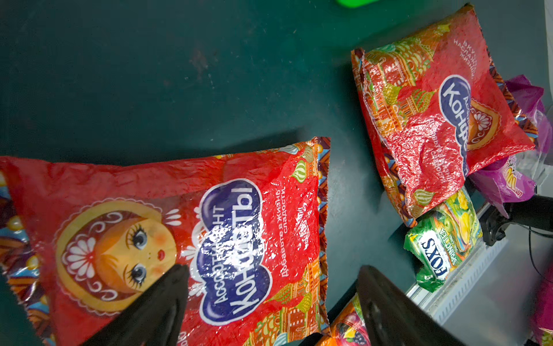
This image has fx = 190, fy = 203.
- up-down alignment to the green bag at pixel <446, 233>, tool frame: Down by 135 mm
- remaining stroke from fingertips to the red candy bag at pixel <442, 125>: 155 mm
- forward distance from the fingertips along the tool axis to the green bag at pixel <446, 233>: 165 mm
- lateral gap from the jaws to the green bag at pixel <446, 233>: Right by 271 mm
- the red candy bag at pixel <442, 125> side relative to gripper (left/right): Right
